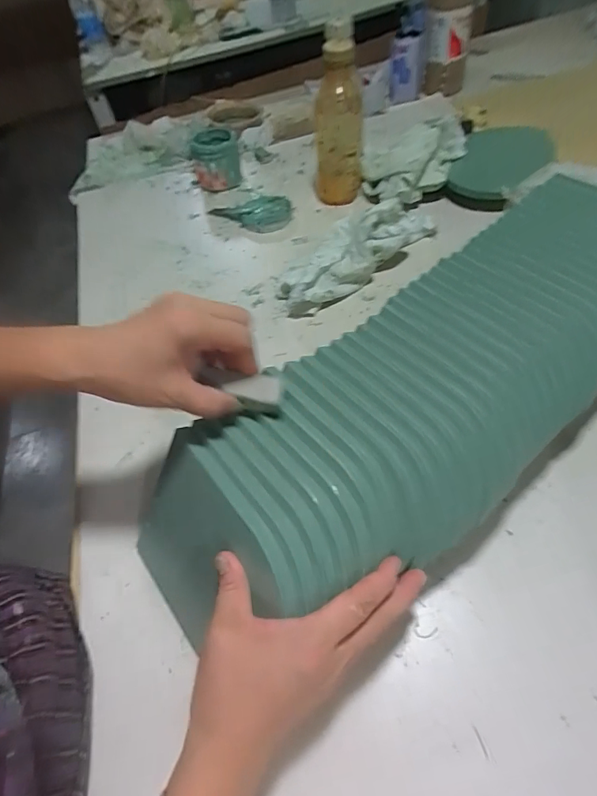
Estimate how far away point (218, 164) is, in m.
0.71
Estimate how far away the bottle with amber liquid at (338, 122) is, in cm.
63.7
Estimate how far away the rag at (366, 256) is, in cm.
59.7
